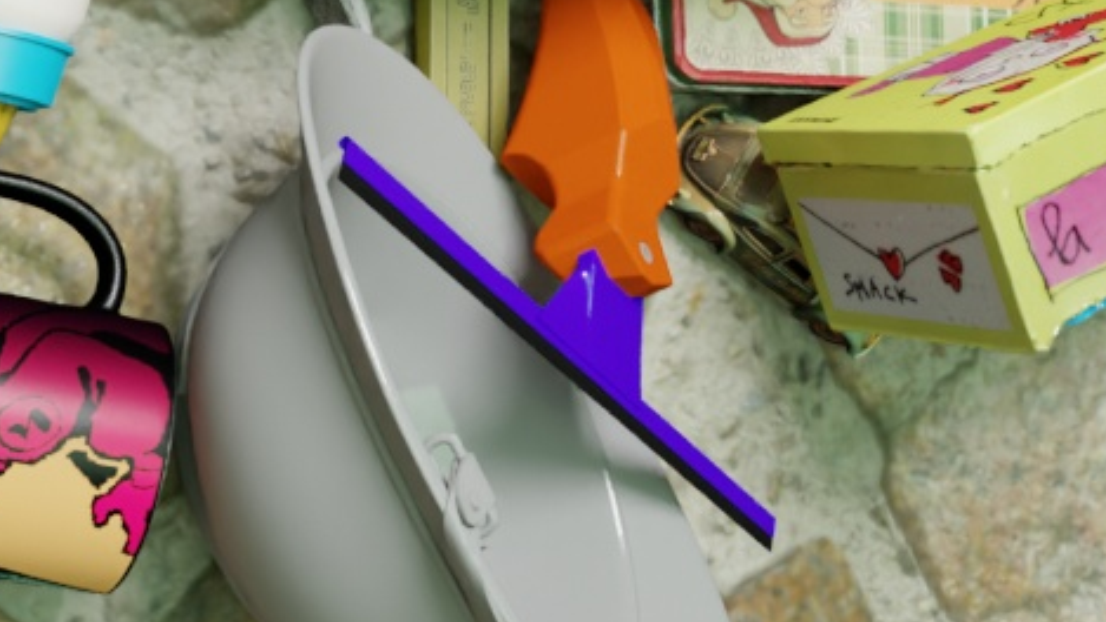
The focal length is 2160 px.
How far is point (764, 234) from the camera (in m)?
0.75
